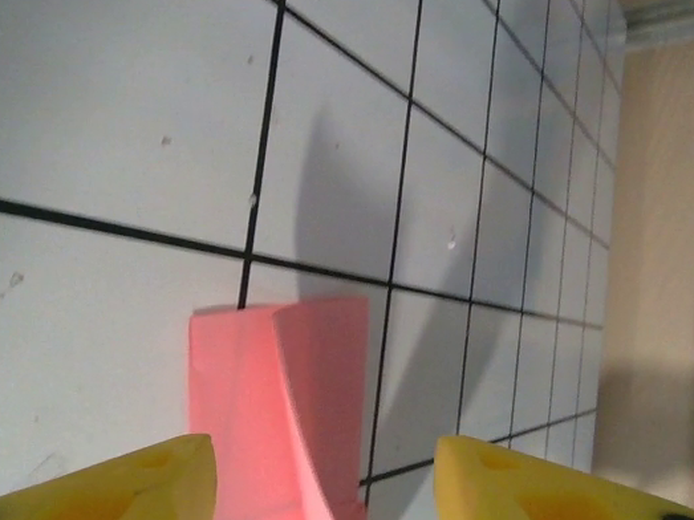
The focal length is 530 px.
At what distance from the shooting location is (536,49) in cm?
43.8

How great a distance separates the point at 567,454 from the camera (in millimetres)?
561

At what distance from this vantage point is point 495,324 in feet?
1.275

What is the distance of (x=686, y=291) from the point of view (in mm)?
678

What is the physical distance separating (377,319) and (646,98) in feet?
2.171

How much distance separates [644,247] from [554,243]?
0.294m

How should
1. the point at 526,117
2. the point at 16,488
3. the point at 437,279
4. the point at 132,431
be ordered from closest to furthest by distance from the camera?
the point at 16,488
the point at 132,431
the point at 437,279
the point at 526,117

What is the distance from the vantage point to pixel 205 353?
0.593 ft

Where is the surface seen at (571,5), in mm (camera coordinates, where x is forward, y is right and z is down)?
(510, 211, -240)

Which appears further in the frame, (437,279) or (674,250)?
(674,250)

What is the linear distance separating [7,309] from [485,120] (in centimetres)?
31.4

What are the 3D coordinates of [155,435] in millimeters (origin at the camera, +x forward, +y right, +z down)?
(166, -62, 57)

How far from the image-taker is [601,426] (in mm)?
704

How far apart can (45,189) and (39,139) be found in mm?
13

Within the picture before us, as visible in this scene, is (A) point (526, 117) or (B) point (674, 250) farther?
(B) point (674, 250)

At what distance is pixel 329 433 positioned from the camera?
0.780ft

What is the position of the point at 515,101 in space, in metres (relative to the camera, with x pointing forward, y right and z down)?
(0.406, 0.127, -0.120)

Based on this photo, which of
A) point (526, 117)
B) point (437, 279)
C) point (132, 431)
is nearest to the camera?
point (132, 431)

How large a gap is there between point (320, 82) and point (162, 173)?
0.297 feet

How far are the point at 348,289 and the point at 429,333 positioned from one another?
3.34 inches

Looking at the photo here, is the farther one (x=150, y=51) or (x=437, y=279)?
(x=437, y=279)

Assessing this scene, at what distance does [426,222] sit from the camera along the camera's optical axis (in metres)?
0.302

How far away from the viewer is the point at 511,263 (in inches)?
16.17
